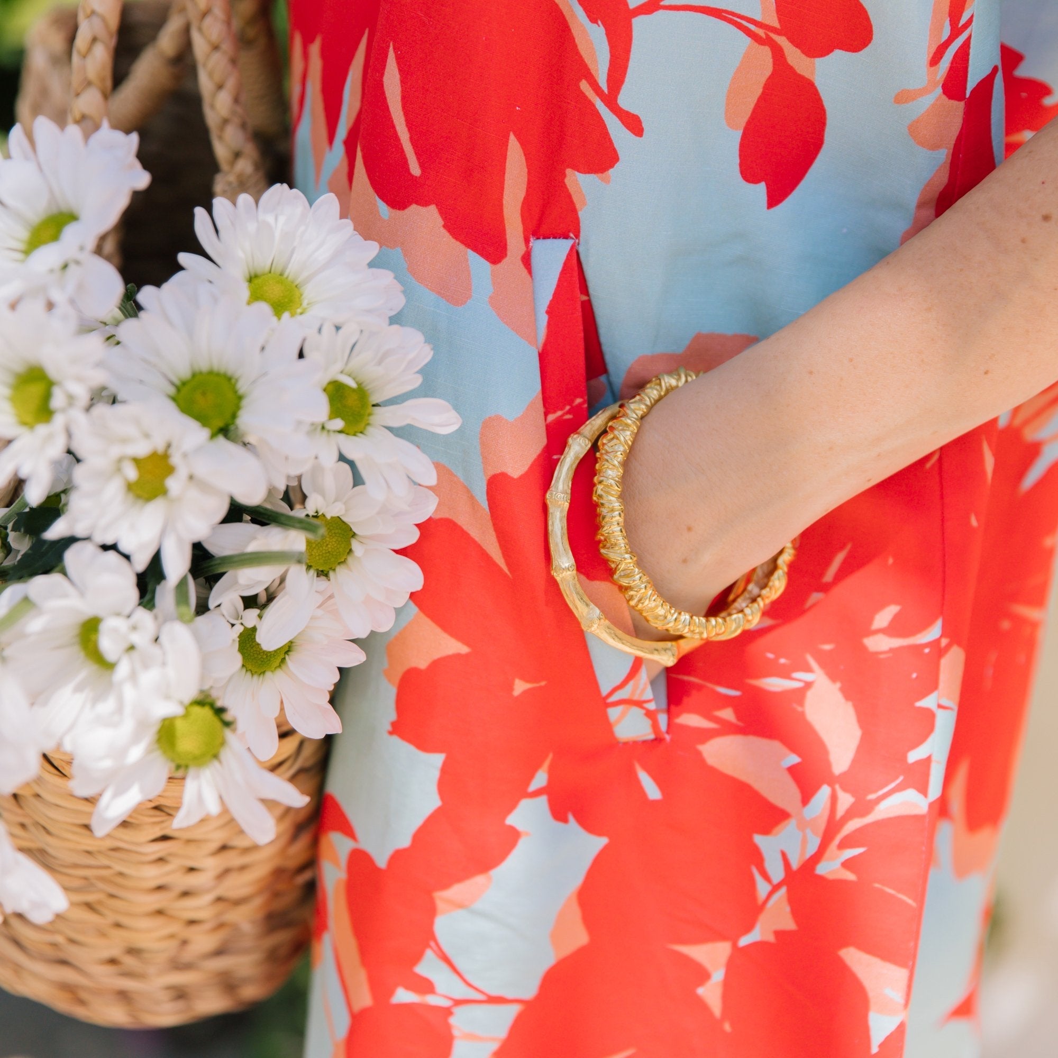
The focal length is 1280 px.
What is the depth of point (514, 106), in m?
0.35
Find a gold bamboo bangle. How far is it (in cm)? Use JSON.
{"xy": [578, 594], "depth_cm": 35.5}
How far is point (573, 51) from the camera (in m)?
0.35
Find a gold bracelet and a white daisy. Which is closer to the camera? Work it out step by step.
Gold bracelet: pixel (627, 559), depth ≈ 35.8 cm
White daisy: pixel (184, 757), depth ≈ 28.7 cm
Comparison: 28.7 < 35.8
Closer to the camera: white daisy
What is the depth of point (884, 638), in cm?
37.8
